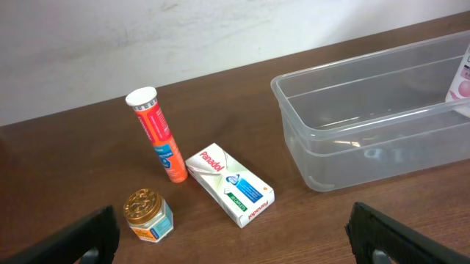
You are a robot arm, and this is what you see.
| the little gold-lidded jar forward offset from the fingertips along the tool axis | 111mm. |
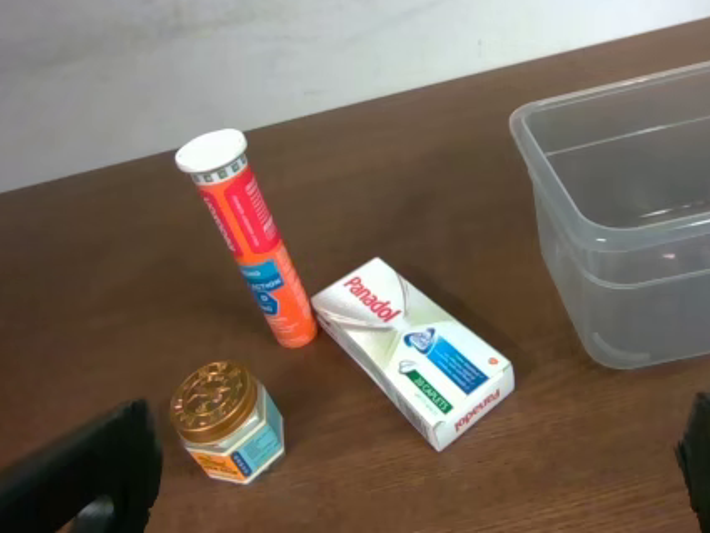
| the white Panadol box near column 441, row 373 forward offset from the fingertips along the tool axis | 139mm. |
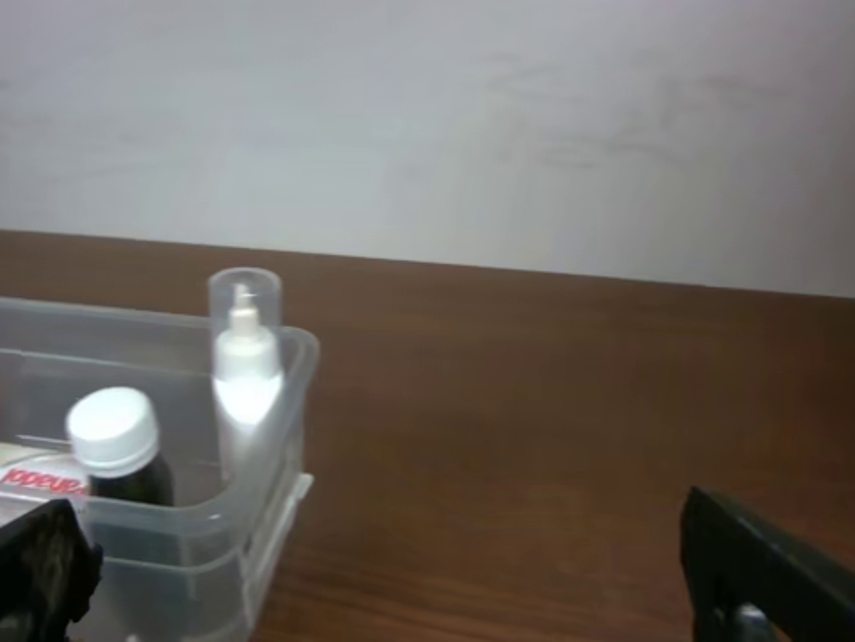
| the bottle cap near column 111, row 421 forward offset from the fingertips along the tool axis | 105mm. |
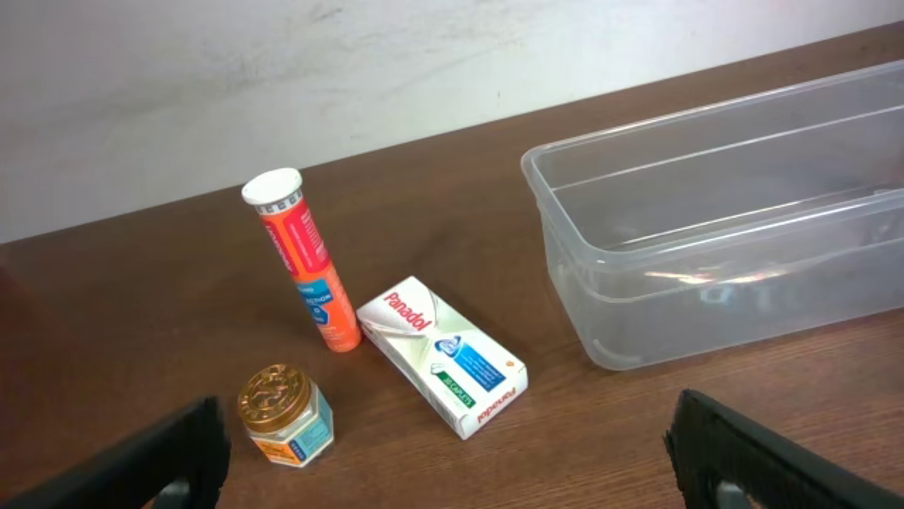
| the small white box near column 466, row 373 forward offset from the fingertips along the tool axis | 139mm. |
